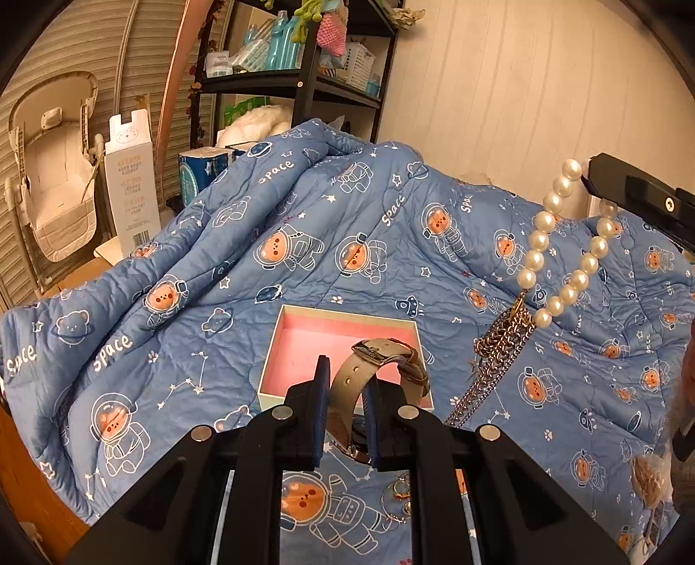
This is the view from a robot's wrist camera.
Weighing point <315, 165> against point <331, 307> for camera distance, the nearer is point <331, 307>.
Seen from the camera, point <514, 199> lies at a depth of 66.8cm.
Seen from the camera, point <416, 250> lies at a depth of 53.9cm.
Point <366, 511> appears at a camera distance of 20.8cm.
Point <212, 199> sits 44.5cm from the camera.
The scene depth at point <236, 219> is 39.2cm.
The straight-line distance between point <331, 307> and point <315, 165> is 31.1cm.
